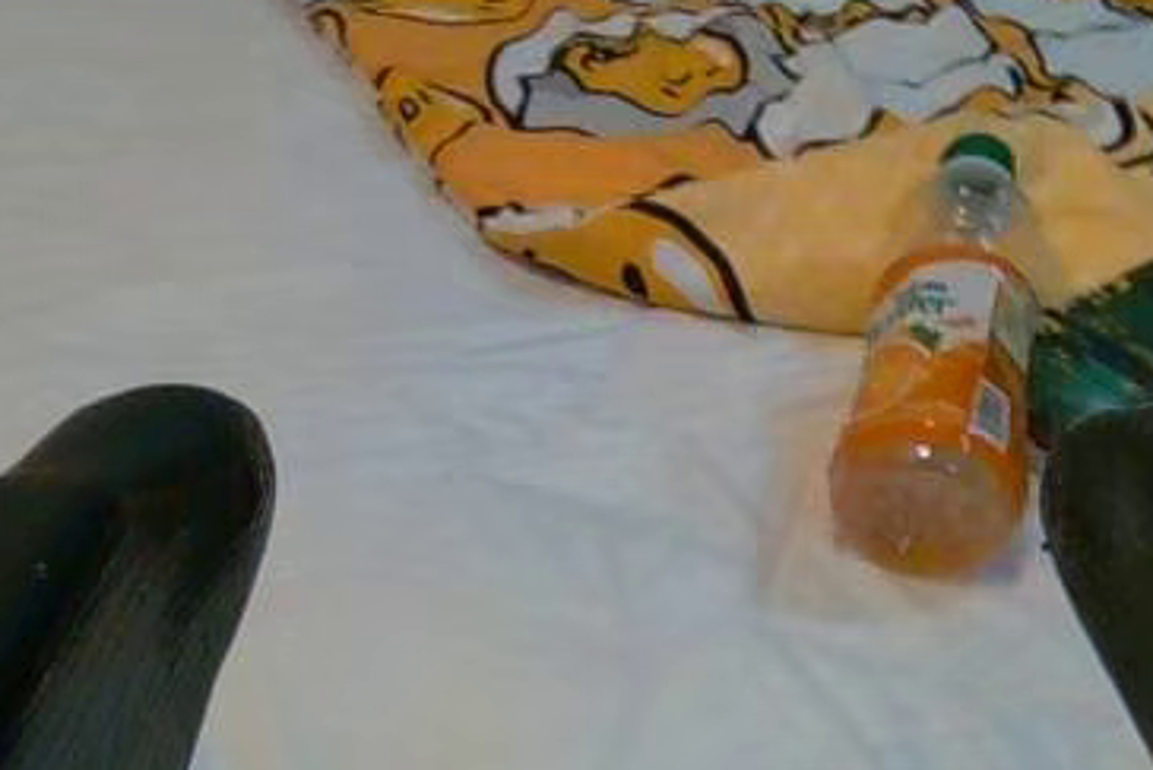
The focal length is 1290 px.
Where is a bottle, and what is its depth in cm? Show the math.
Pixel: (942, 369)
Edges: (867, 355), (1032, 362)
Span in the image = sqrt((1032 - 867)**2 + (362 - 355)**2) = 165 px
True span ~ 4.9 cm
Distance from the camera = focal length * true span / span in the image = 1290 * 4.9 / 165 = 38.3 cm
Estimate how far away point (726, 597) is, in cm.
37.0
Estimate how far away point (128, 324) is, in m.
0.505
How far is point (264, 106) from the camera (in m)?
0.699
